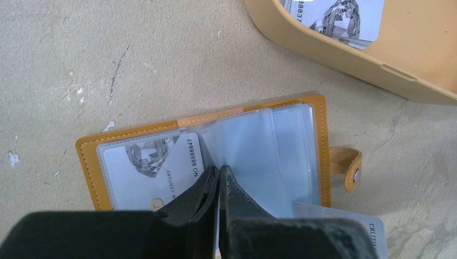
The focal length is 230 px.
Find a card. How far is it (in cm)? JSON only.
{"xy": [151, 163], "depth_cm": 12.6}
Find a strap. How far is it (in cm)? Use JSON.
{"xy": [345, 156], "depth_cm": 16.9}
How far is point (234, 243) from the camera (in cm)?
3.0
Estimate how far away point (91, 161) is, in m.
0.13
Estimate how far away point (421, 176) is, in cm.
19.7
